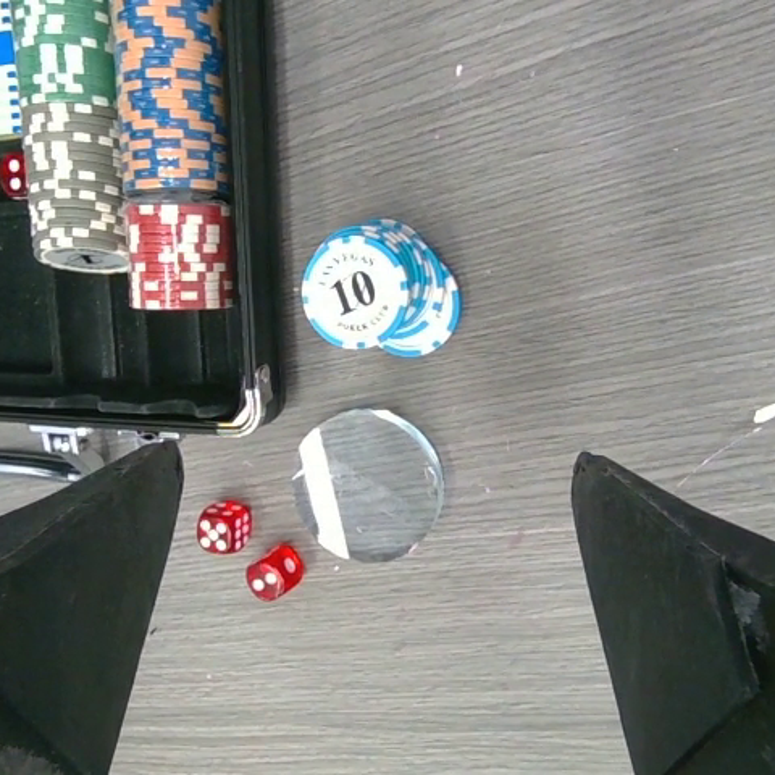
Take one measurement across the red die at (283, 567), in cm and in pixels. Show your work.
Physical span ≈ 2.4 cm
Edge pixels: (252, 590), (300, 556)
Span in the image = √((300 - 252)² + (590 - 556)²) = 59 px
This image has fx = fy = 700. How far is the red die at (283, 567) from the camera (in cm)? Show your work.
Depth = focal length · physical span / span in the image = 700 · 2.4 / 59 = 28.5 cm
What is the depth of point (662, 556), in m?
0.10
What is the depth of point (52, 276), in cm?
29.5
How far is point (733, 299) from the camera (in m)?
0.24
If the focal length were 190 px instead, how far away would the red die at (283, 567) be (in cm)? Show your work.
Depth = focal length · physical span / span in the image = 190 · 2.4 / 59 = 7.7 cm
